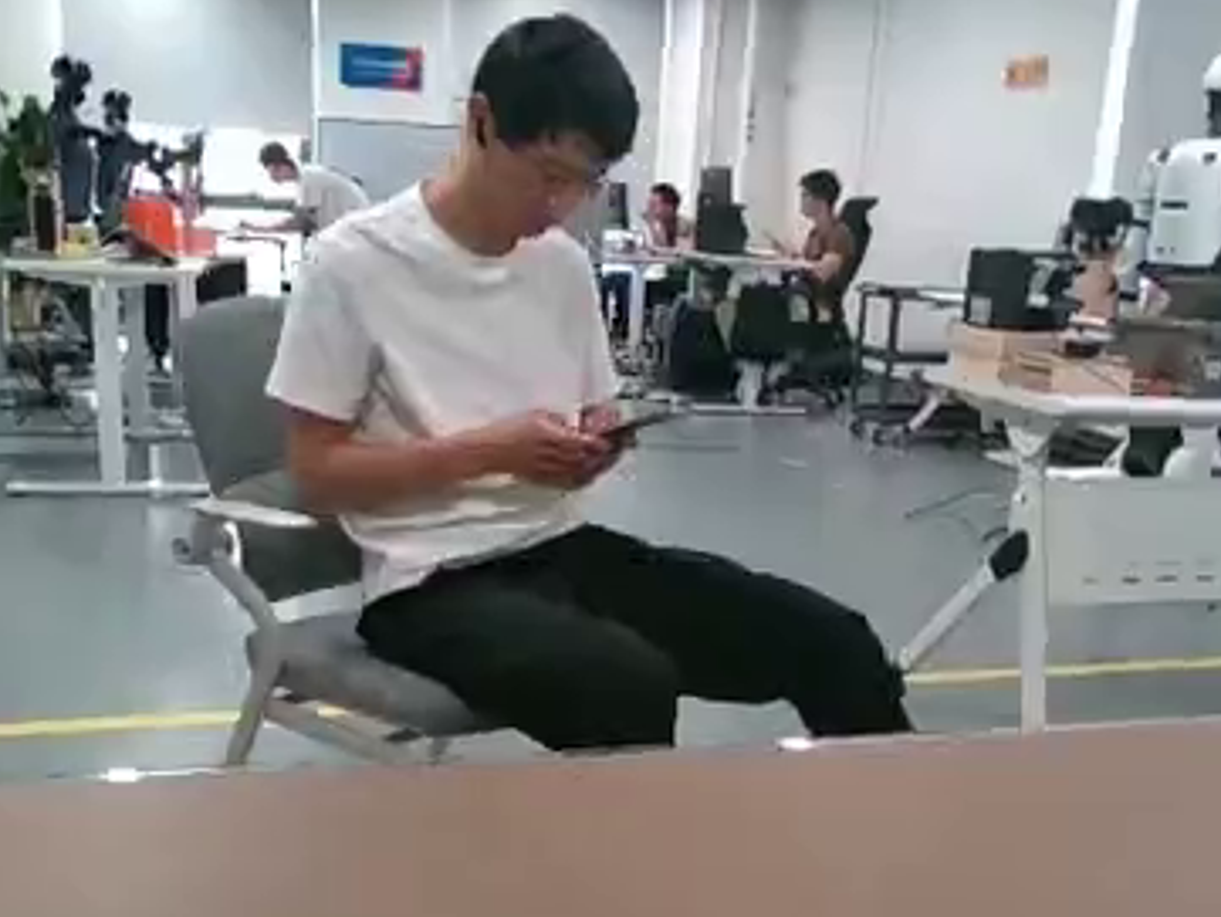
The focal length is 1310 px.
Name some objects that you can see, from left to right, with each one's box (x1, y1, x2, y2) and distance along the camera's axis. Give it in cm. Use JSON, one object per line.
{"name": "blue wall sign", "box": [338, 41, 426, 91], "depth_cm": 623.7}
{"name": "white desk", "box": [680, 247, 812, 416], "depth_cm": 595.0}
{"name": "black office chair", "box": [775, 196, 879, 409], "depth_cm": 584.8}
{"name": "cardboard box", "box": [950, 321, 1133, 396], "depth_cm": 242.7}

